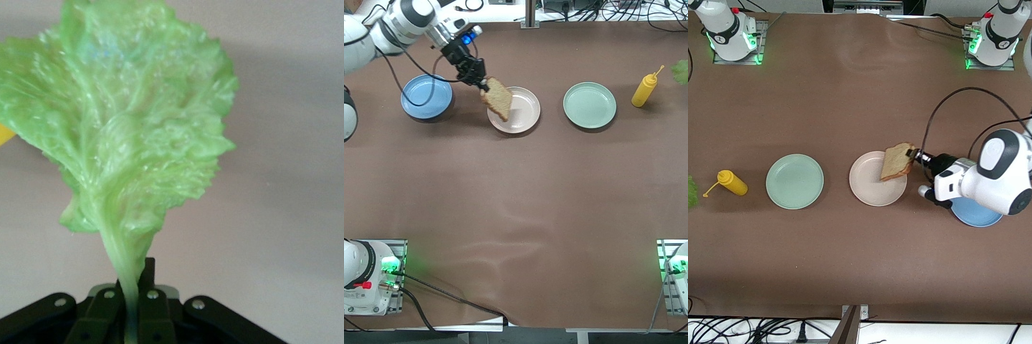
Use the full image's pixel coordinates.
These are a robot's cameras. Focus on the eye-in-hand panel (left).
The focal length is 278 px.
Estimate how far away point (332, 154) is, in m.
0.256
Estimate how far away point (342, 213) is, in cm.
28.7
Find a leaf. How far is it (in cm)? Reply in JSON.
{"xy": [118, 129], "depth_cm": 13.5}
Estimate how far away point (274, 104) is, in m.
0.239
